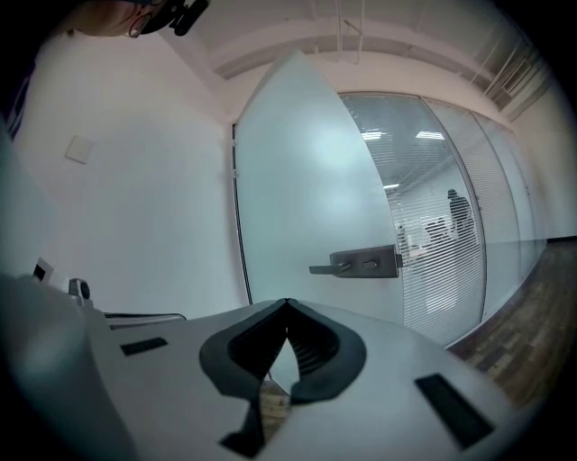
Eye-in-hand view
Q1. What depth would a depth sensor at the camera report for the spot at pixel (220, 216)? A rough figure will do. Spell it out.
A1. eighty-six centimetres

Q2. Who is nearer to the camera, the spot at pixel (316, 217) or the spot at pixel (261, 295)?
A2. the spot at pixel (316, 217)

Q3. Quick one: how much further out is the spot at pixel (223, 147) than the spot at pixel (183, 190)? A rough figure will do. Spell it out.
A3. thirty-nine centimetres

